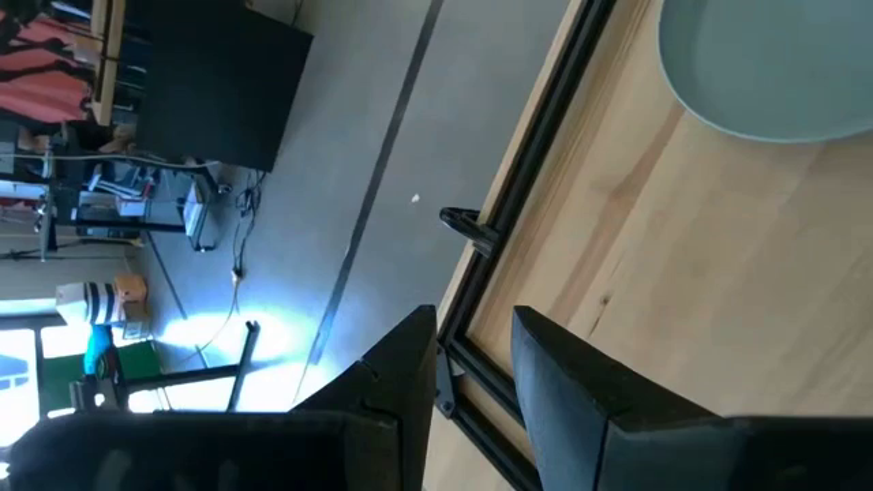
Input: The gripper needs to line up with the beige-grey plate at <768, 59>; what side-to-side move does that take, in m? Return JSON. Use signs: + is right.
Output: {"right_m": 0.211}
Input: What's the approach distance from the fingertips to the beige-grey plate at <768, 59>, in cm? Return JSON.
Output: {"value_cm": 22.4}
